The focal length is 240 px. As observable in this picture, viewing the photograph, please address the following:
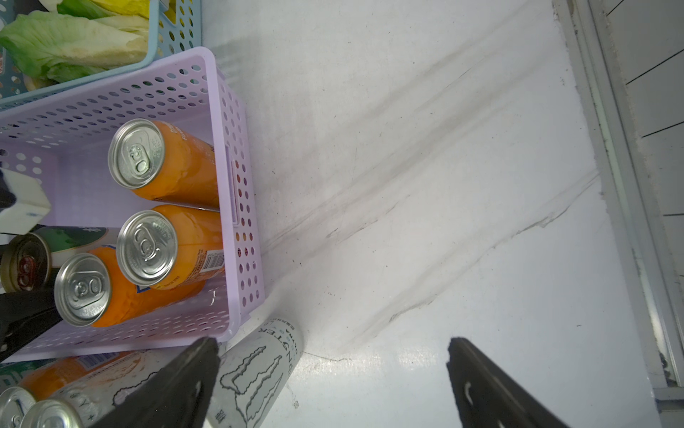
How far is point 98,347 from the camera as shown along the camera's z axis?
0.733ft

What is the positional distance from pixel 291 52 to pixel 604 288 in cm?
40.8

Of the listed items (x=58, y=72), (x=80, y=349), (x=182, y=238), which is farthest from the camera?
(x=58, y=72)

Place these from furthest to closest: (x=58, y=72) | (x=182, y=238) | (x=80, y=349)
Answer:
(x=58, y=72) > (x=80, y=349) > (x=182, y=238)

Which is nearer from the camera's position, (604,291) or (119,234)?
(119,234)

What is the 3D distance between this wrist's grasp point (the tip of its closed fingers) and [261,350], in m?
0.14

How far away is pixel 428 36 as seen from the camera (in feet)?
0.89

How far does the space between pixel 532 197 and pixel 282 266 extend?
27.6cm

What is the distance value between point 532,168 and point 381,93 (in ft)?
0.57

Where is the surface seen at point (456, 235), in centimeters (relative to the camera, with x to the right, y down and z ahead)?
(13.0, 2.2, 25.2)

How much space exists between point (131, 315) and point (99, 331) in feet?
0.40

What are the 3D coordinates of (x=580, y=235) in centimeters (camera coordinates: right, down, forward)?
(24.1, 1.9, 23.3)

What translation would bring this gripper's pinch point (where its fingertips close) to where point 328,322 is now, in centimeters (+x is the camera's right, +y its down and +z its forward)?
(-0.7, 6.4, 17.4)

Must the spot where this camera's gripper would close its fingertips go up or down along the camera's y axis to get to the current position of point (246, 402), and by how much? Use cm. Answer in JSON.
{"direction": "down", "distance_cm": 6.5}

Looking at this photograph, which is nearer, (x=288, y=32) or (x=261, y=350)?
(x=261, y=350)

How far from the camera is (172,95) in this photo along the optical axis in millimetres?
277

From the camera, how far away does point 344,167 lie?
27.9cm

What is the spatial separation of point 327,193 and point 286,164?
0.203 feet

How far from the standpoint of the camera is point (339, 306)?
0.27 metres

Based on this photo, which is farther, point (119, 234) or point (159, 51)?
point (159, 51)

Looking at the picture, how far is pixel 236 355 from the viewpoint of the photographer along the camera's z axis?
0.19 m

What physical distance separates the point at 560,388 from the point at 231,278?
1.055 feet

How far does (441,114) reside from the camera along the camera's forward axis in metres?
0.26

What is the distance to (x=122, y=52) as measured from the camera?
258 mm

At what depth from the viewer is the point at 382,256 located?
264 millimetres

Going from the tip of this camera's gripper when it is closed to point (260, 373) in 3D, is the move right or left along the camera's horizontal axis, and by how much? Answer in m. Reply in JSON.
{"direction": "left", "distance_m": 0.057}

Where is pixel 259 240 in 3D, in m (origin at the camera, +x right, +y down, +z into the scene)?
(-0.090, 0.030, 0.290)
